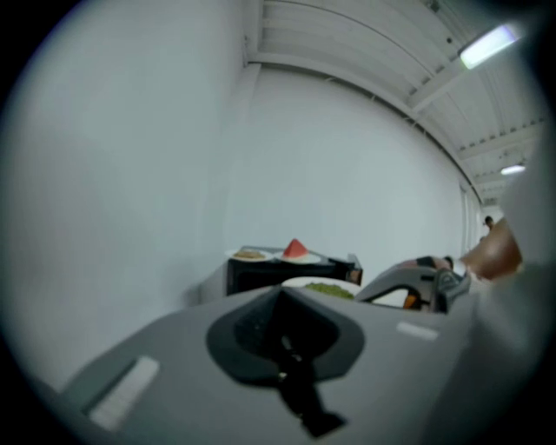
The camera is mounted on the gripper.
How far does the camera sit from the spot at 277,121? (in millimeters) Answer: Relative to the camera, the spot at 277,121 sits at a depth of 817 millimeters.
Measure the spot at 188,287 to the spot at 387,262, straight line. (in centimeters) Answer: The segment joining the spot at 188,287 and the spot at 387,262 has a length of 139.8 centimeters.
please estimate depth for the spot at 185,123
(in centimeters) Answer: The spot at 185,123 has a depth from the camera of 39.5 centimeters.
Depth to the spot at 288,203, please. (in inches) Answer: The camera is separated from the spot at 288,203 by 31.2 inches.
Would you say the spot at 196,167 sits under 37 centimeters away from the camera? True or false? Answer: False.
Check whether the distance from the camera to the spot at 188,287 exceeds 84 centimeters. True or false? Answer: False.
